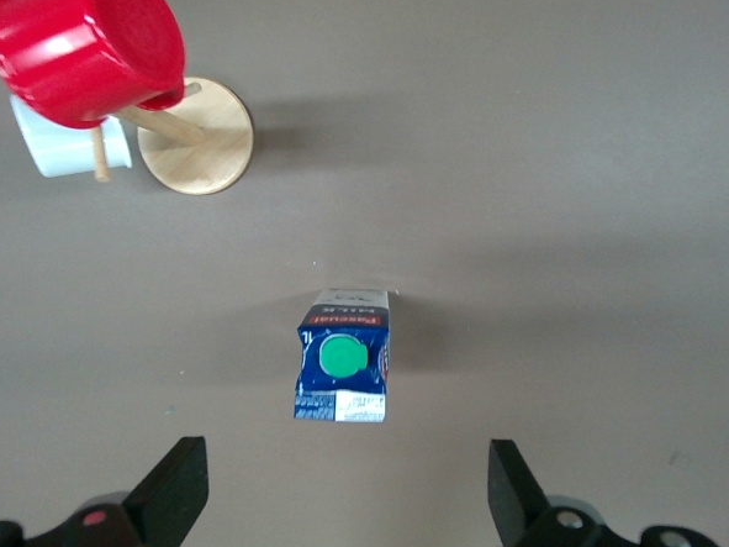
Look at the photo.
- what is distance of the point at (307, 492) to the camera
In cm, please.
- It's roughly 59.5 centimetres from the lens.
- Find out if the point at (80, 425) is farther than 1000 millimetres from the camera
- No.
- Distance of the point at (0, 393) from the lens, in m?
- About 0.589 metres.
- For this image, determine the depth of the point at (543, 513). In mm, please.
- It's 110 millimetres away.
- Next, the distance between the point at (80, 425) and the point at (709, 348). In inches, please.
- They're about 30.5 inches apart.
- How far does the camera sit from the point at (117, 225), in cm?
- Maybe 55.9 centimetres.
